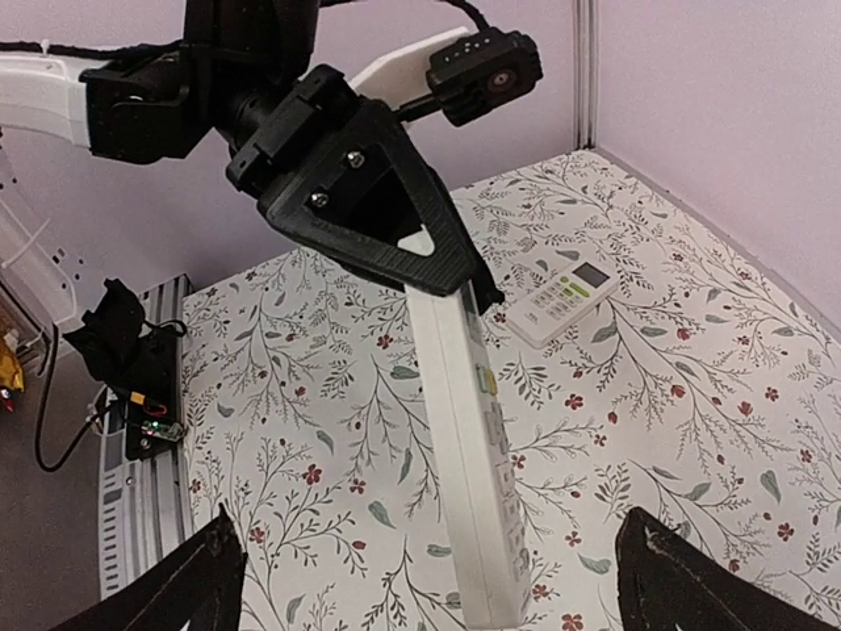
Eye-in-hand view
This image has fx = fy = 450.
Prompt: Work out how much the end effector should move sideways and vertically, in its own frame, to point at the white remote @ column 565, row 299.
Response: It's 15.1 cm to the right and 9.4 cm down in the gripper's frame.

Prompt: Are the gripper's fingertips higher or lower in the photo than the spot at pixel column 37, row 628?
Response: The gripper's fingertips are higher in the photo.

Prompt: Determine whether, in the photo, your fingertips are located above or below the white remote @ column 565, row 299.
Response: In the photo, the fingertips are below the white remote @ column 565, row 299.

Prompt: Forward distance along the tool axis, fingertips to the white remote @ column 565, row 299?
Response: Roughly 35.8 cm ahead of the tips.

